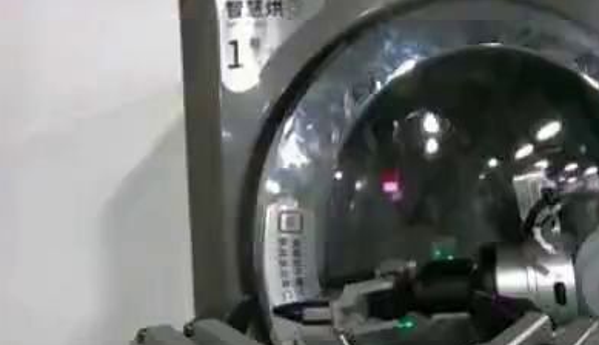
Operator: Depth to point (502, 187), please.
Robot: about 61.9 centimetres
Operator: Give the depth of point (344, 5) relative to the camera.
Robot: about 60.1 centimetres
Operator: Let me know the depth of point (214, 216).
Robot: about 59.3 centimetres
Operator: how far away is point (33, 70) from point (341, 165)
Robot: about 116.9 centimetres
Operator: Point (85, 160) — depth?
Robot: about 143.2 centimetres
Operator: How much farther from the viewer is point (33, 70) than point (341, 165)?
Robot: about 84.3 centimetres
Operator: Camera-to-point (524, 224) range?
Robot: about 61.0 centimetres
